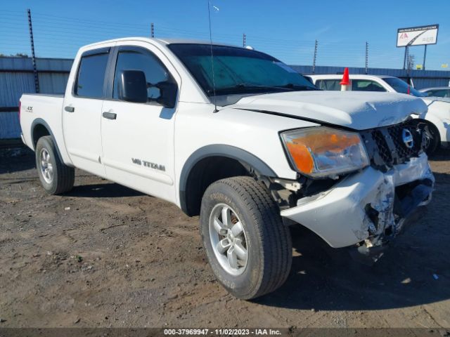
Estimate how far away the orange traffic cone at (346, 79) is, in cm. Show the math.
Edges: (345, 67), (347, 90)
True span: about 27.2 cm
Apparent span = sqrt((347 - 345)^2 + (90 - 67)^2) = 23 px
Focal length: about 390 px
Distance = focal length * true span / apparent span = 390 * 27.2 / 23 = 461.2 cm
